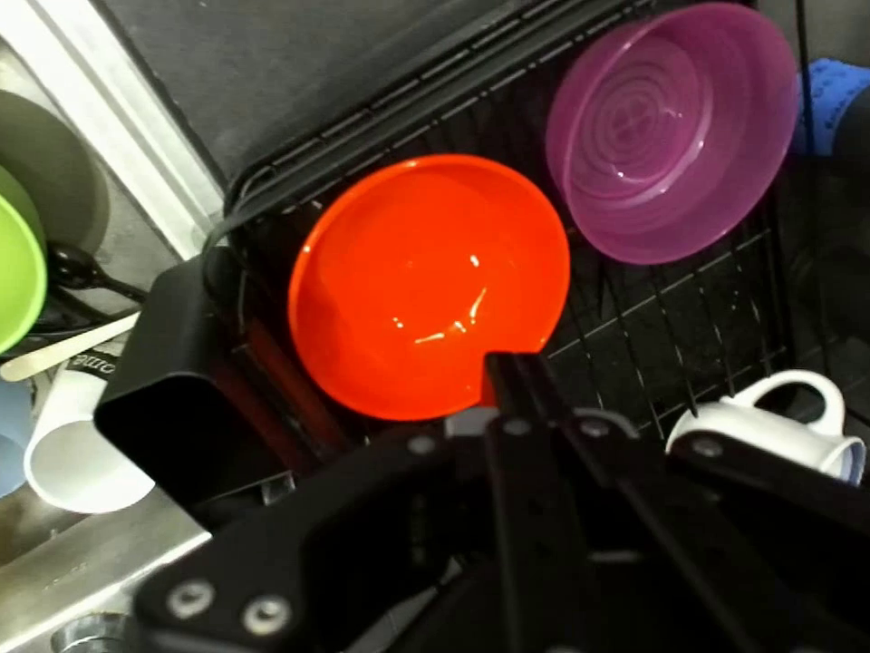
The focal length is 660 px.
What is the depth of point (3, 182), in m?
0.40
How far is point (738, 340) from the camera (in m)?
0.48
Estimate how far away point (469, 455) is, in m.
0.13
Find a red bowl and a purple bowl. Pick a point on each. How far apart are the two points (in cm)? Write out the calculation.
Red bowl: at (430, 287), depth ≈ 37.0 cm
Purple bowl: at (669, 132), depth ≈ 35.8 cm
Gap across the image ≈ 15.2 cm
Depth gap = 37.0 - 35.8 = 1.2 cm
Distance = √(gap across the image² + depth gap²) = √(15.2² + 1.2²) = 15.2 cm
